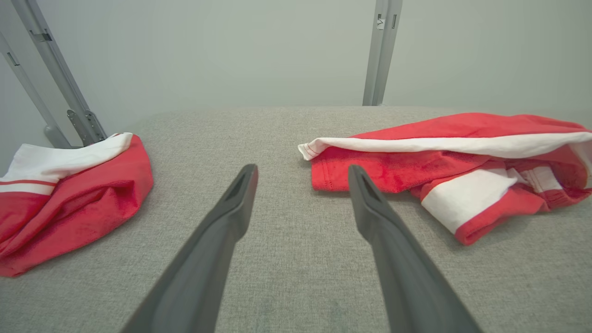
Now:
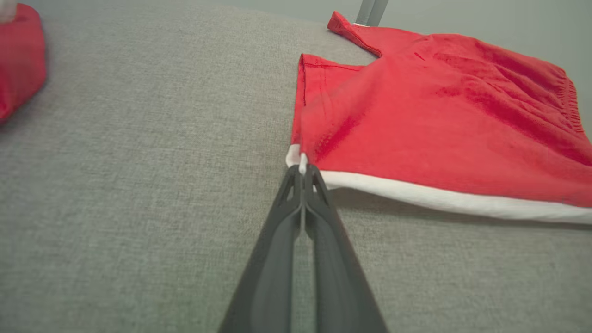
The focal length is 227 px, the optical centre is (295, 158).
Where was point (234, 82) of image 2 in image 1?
[266, 169]
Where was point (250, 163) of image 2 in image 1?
[279, 225]
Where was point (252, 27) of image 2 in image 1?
[277, 124]
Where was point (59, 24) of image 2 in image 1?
[154, 144]
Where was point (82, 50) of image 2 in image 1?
[171, 161]
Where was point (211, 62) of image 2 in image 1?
[250, 157]
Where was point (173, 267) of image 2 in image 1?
[235, 295]
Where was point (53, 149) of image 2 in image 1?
[163, 228]
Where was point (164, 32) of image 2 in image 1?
[219, 140]
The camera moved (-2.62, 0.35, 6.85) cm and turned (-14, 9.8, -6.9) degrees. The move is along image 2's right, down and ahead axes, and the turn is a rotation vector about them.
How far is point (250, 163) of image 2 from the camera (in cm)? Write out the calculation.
Same point in image 1: (279, 225)
Lens distortion: small
Without the rotation = (279, 225) rotated by (14, -9.8, 6.9) degrees = (236, 164)
Shift in x = 236 − 250 = -14 px
Pixels from centre = 236 − 295 = -59 px
Depth = (focal length × move right − pixels from centre × move ahead) / shift = (227 × (-2.62) − (-59) × 6.85) / (-14) = (-594.74 − (-404.15)) / (-14) = -190.59 / (-14) = 13.6 cm
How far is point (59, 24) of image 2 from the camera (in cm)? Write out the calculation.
Same point in image 1: (154, 144)
Lens distortion: too large to triangulate
Depth ≈ 18.0 cm
